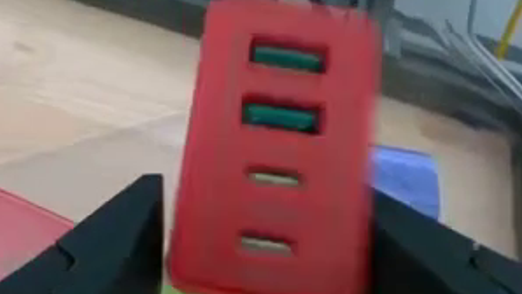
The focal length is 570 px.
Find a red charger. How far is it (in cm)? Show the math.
Pixel: (277, 153)
Edges: (185, 140), (369, 165)
Apparent size = √((369 - 185)² + (165 - 140)²) = 186 px
Physical size ≈ 2.7 cm
Distance = focal length · physical size / apparent size = 570 · 2.7 / 186 = 8.3 cm
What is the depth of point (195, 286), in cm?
8.0
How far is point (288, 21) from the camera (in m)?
0.09
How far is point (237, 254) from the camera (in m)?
0.08
